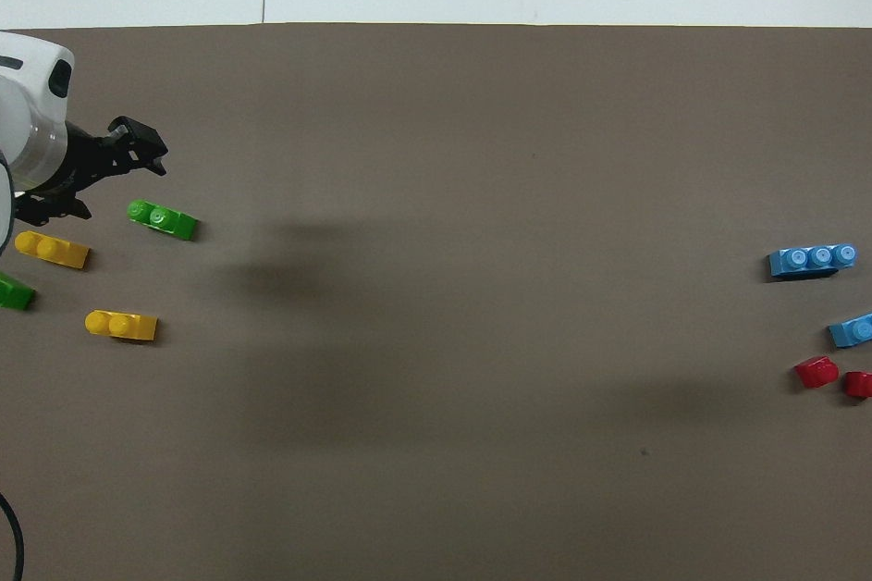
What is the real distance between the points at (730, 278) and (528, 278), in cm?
27.5
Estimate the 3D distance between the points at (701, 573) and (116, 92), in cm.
103.1
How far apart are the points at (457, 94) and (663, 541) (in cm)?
66.3
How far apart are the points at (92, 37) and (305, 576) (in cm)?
80.9
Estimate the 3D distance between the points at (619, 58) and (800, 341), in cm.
46.4
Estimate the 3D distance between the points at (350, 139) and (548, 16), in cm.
33.2
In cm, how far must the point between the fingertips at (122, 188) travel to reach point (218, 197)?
17.3
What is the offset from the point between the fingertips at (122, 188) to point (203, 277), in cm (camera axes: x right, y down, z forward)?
1.3, 9.5, 15.2
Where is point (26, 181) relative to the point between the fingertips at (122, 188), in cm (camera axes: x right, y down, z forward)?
3.9, 2.5, -18.5
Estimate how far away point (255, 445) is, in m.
0.830
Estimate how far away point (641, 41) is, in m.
0.891
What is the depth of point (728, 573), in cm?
81.7
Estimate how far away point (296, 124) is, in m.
0.886
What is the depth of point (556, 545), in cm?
81.8
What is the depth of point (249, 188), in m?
0.874
